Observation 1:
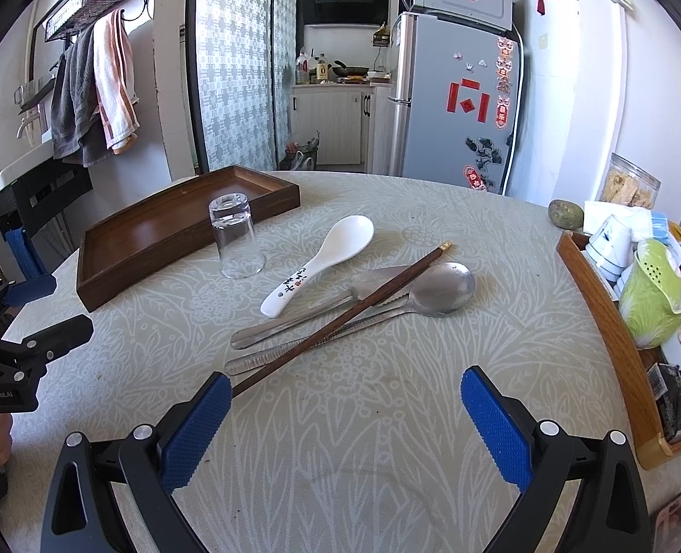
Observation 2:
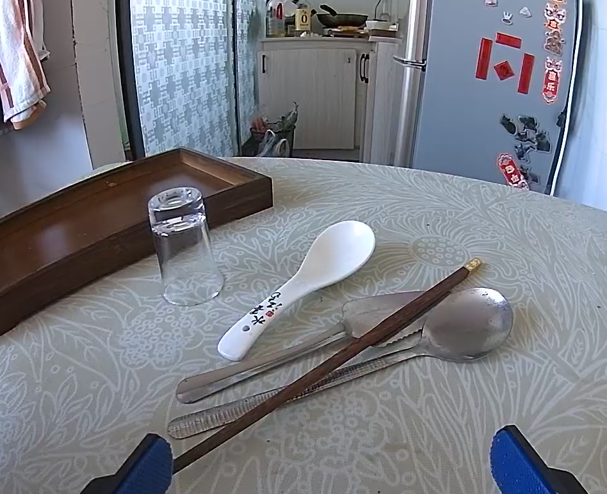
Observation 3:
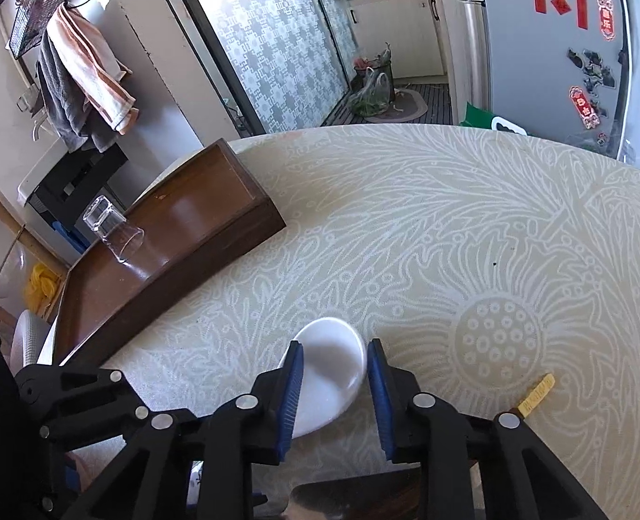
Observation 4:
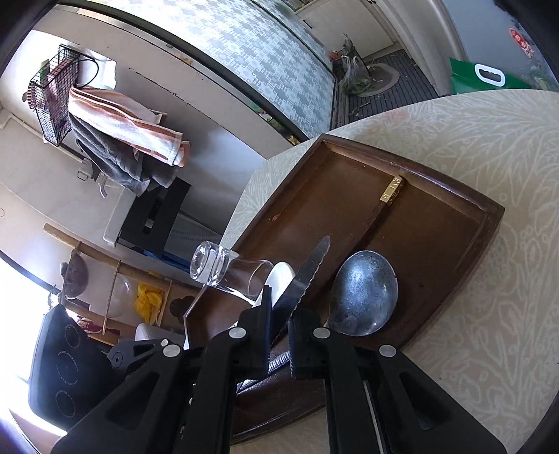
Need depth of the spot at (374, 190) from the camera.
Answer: 14.8cm.
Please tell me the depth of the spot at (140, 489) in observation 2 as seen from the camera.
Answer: 7.9cm.
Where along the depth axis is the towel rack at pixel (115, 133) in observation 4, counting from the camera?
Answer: 36.2cm.
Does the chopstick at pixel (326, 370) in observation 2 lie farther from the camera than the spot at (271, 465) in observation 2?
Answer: Yes.
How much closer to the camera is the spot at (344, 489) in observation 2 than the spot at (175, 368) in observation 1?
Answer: 2.8cm.
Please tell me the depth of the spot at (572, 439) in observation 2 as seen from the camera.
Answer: 14.1cm.
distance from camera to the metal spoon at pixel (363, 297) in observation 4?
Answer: 10.2cm.
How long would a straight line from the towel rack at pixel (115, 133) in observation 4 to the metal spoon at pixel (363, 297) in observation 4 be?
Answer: 58.2cm.
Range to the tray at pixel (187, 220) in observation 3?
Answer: 24.5cm.
